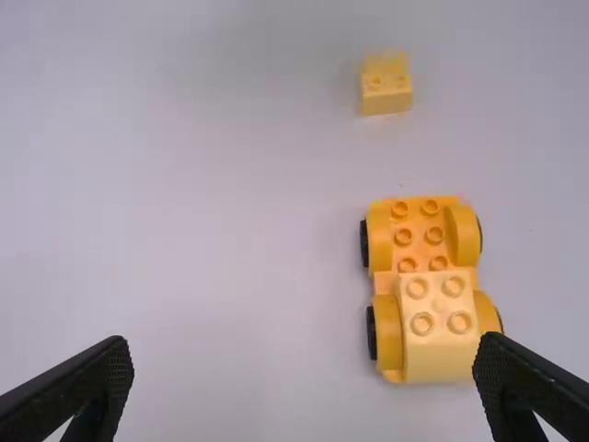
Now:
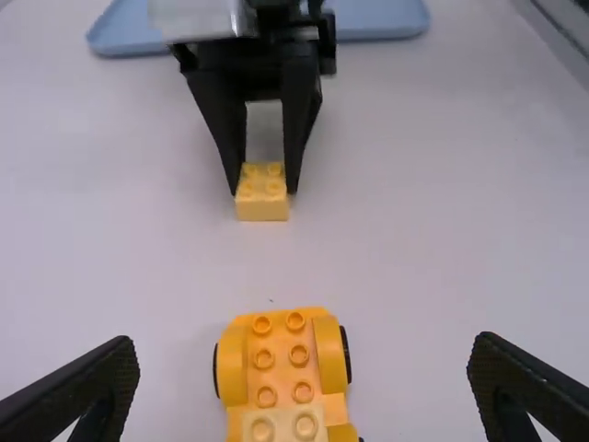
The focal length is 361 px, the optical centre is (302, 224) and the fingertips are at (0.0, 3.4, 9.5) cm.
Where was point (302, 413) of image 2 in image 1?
[453, 276]
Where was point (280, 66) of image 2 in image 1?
out of view
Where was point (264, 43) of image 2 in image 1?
out of view
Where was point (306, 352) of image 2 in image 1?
[442, 232]
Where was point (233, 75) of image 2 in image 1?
out of view
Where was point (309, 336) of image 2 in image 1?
[444, 220]
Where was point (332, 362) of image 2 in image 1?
[468, 242]
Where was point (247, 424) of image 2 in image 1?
[404, 282]
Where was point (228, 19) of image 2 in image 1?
out of view
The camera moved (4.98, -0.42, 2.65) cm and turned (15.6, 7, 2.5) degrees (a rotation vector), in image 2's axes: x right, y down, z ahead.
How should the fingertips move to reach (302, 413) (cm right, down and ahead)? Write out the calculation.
Match in image 1: (453, 276)
Lens distortion: small
With the camera's turn undone = (453, 276) rotated by (-15.6, -7, -2.5) degrees = (417, 372)
Shift in x = 417 - 302 = 115 px
Pixels from centre = 417 - 302 = 115 px
Depth = (focal length × move right - pixels from centre × move ahead) / shift = (361 × 4.98 - 115 × 2.65) / 115 = (1797.78 - 304.75) / 115 = 1493.03 / 115 = 13.0 cm
Right of the camera = (x - centre x) × depth / focal length = (302 - 302) × 13.0 / 361 = 0.0 cm
Down from the camera = (y - centre y) × depth / focal length = (413 - 224) × 13.0 / 361 = 6.8 cm
Offset = (right, down, depth) - fingertips = (0.0, 6.8, 13.0) - (0.0, 3.4, 9.5) = (0.0, 3.4, 3.5) cm
If I closed now, would that point be between the fingertips? no
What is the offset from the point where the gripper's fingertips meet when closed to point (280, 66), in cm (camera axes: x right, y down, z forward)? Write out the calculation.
Match in image 1: out of view, so can't triangulate
Estimated depth ≈ 21.3 cm
Right of the camera = (x - centre x) × depth / focal length = (280 - 302) × 21.3 / 361 = -1.3 cm
Down from the camera = (y - centre y) × depth / focal length = (66 - 224) × 21.3 / 361 = -9.3 cm
Offset = (right, down, depth) - fingertips = (-1.3, -9.3, 21.3) - (0.0, 3.4, 9.5) = (-1.3, -12.7, 11.8) cm
If I closed now, would that point be between the fingertips? no
